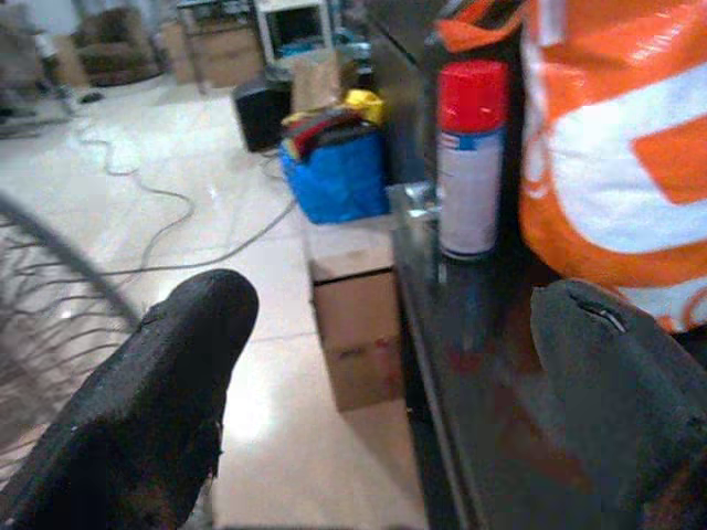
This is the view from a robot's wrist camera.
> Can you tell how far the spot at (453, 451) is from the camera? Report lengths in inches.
13.5 inches
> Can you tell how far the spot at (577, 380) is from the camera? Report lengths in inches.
3.1 inches
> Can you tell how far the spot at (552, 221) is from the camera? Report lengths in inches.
14.7 inches
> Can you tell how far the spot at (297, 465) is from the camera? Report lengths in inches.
36.0 inches
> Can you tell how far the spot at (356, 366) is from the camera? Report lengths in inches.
36.6 inches
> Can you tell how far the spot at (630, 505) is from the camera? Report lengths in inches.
2.5 inches
